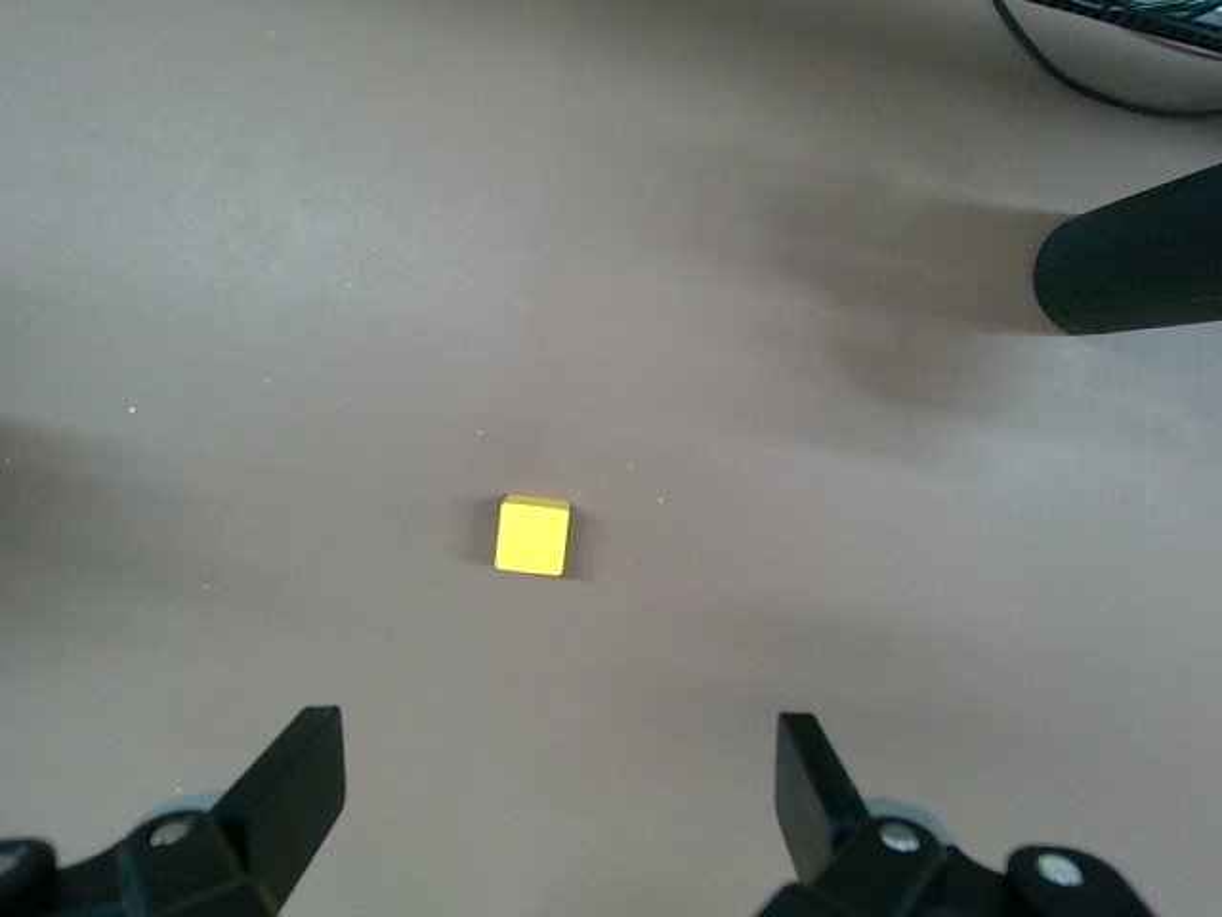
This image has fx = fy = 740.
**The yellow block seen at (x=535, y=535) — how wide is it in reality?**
50 mm.

